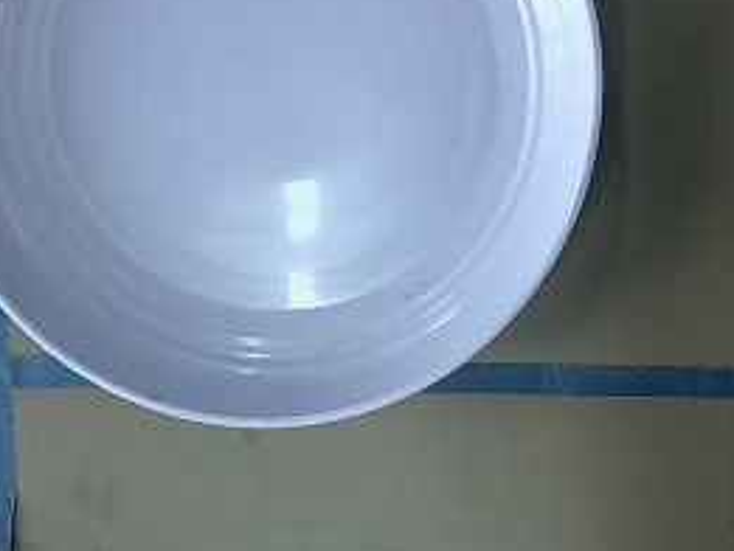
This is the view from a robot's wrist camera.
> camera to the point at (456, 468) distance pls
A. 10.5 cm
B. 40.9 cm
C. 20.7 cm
B
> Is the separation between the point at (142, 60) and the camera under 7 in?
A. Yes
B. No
B
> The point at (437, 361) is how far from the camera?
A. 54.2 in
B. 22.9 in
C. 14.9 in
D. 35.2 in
C
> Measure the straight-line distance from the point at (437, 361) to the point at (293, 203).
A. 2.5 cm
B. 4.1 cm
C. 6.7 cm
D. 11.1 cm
C
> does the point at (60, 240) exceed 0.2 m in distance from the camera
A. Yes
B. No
A
